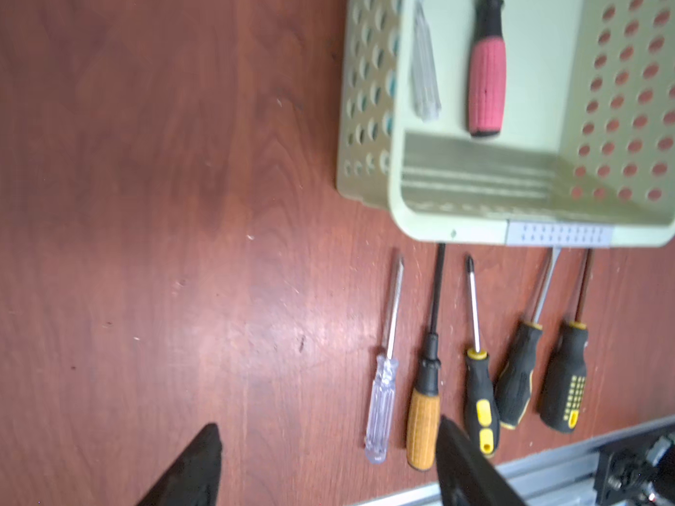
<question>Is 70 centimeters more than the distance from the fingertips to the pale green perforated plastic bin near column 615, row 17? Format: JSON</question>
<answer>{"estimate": true}</answer>
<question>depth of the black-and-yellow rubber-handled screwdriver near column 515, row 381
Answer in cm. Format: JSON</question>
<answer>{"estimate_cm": 26.9}</answer>
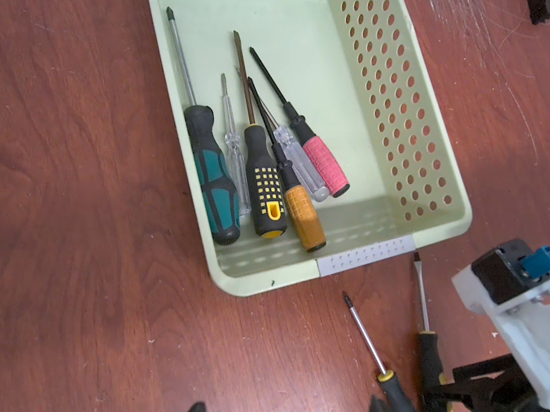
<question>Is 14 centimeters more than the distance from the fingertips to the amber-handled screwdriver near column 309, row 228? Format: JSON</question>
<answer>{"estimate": false}</answer>
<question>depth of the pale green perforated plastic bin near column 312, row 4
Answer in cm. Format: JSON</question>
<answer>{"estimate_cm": 35.2}</answer>
